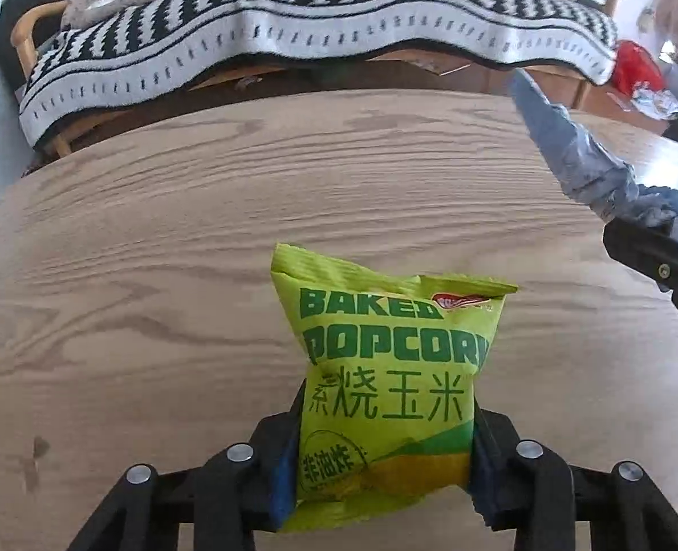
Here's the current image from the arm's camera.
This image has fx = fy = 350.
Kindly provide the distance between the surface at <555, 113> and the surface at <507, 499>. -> 16.0 centimetres
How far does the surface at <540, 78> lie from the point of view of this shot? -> 80.7 centimetres
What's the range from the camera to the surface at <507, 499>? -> 5.8 centimetres
